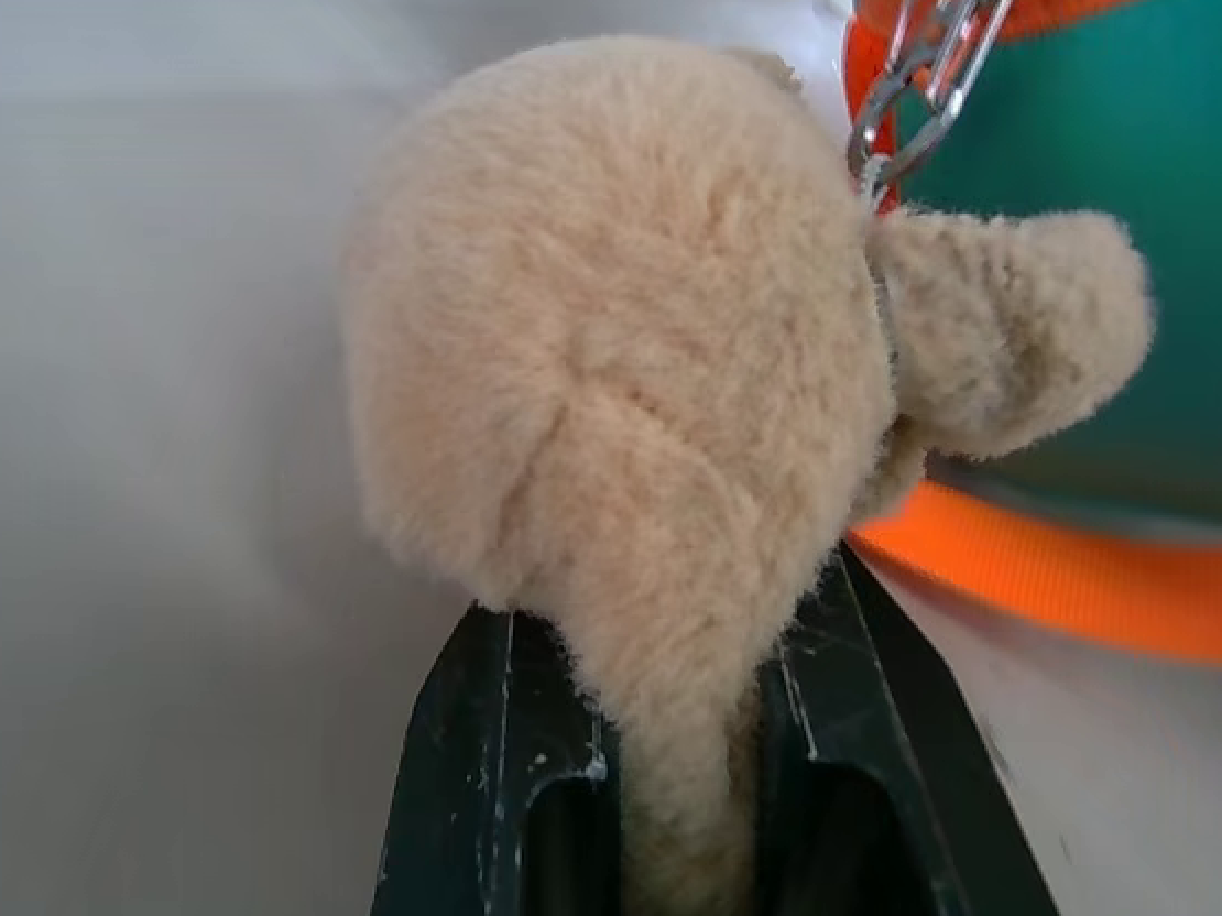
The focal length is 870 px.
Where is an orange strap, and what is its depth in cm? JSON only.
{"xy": [1077, 564], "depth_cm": 13.6}
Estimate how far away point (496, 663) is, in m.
0.063
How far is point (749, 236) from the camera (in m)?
0.065
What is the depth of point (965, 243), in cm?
6.6
